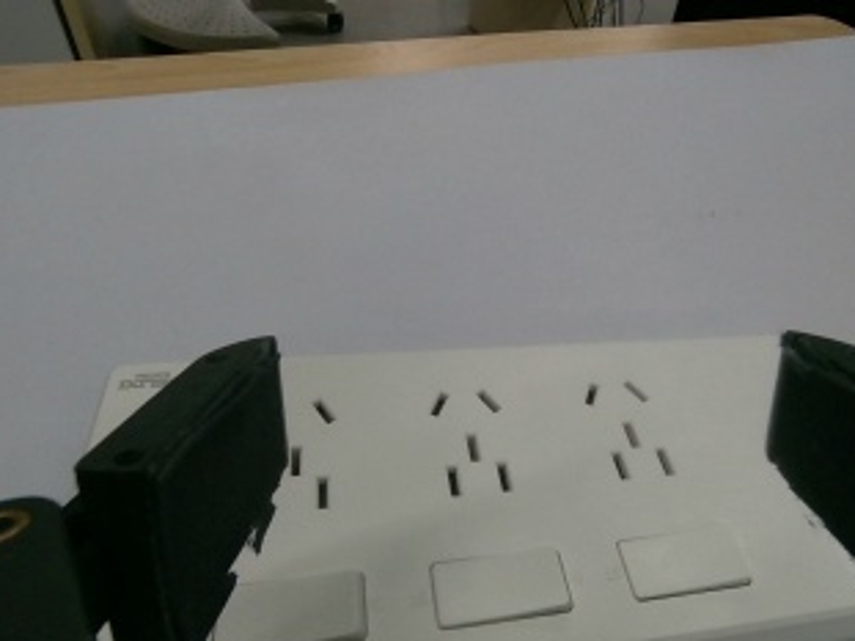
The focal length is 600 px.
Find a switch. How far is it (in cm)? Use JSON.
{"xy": [498, 587], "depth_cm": 12.7}
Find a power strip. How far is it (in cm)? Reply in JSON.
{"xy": [540, 507], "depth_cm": 14.2}
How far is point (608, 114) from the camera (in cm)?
34.9
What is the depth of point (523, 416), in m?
0.16
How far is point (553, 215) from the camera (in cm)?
26.9
